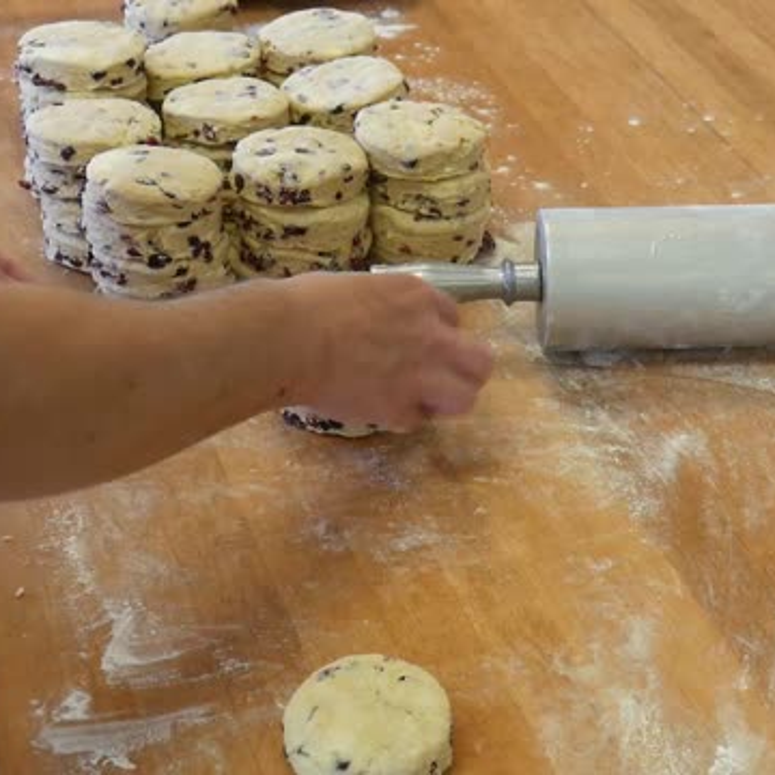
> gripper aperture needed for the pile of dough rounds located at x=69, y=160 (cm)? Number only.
7.7
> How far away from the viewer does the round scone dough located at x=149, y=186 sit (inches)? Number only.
47.0
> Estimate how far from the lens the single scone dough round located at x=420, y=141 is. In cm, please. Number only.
123.7
